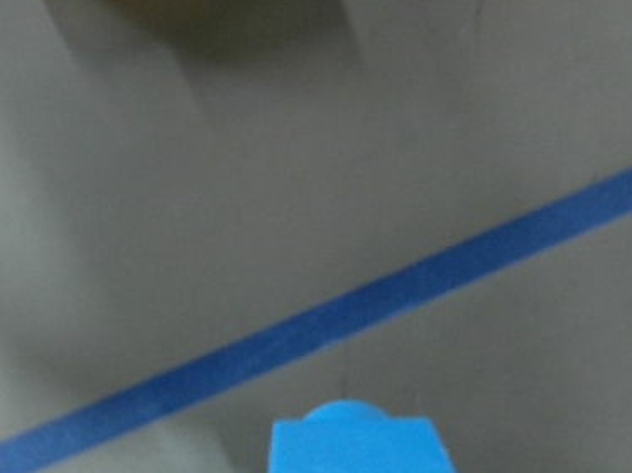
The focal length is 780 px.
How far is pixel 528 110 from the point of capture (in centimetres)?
18.3

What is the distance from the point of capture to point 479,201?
185mm

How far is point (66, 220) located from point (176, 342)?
0.122 ft

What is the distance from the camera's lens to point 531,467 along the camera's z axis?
0.640ft

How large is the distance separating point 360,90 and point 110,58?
2.18 inches

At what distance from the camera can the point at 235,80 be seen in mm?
175

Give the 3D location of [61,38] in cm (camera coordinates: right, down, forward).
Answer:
(-5.5, -4.3, 17.0)

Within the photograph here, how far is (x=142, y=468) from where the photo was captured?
18.4 cm

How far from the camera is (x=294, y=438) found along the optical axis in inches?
5.83

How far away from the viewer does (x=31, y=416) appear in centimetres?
18.0

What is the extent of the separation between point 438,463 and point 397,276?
56 mm

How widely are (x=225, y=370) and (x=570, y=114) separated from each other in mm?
100

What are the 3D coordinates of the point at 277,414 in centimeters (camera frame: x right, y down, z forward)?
(-0.9, 4.3, 18.6)

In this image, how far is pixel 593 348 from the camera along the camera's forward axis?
19.3 cm

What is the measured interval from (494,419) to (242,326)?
0.218 feet

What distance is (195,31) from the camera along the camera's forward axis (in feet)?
0.566

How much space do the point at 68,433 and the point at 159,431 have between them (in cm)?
2.1

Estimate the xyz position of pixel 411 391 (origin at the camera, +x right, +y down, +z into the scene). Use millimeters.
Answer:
(23, 38, 189)
